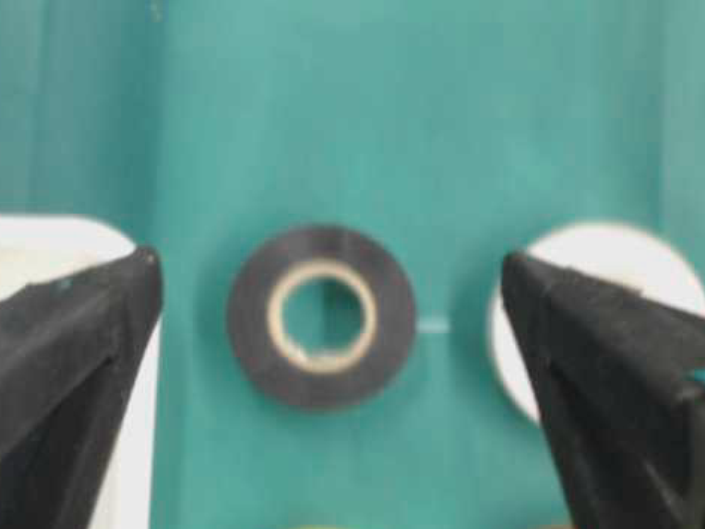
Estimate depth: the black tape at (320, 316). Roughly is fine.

36cm

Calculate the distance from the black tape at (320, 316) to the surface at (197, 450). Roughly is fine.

7cm

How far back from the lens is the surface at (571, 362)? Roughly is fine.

12cm

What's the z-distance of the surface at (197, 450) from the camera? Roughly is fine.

35cm

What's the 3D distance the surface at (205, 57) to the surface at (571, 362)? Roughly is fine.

27cm

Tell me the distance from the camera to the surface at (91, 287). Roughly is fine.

12cm

